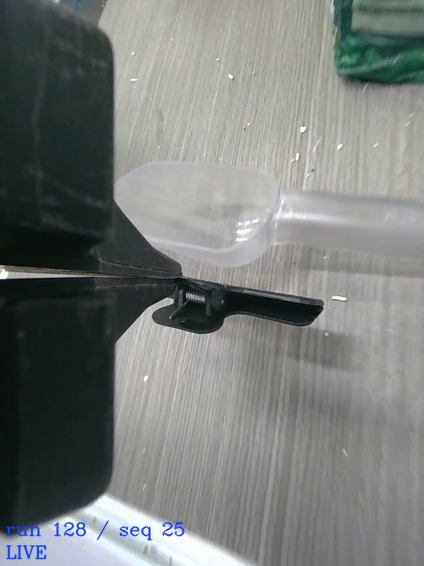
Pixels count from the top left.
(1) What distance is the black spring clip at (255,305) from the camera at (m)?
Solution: 0.150 meters
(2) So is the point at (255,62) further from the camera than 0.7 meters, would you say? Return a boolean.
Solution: false
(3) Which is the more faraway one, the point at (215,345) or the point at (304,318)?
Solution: the point at (215,345)
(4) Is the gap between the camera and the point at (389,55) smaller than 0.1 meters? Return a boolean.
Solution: false
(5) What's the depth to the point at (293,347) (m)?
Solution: 0.191 meters
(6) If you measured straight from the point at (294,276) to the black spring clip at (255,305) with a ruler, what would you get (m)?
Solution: 0.062 meters
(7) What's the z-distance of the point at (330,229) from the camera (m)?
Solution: 0.180 meters
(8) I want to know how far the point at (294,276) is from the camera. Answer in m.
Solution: 0.203 meters
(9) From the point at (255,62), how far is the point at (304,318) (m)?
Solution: 0.235 meters
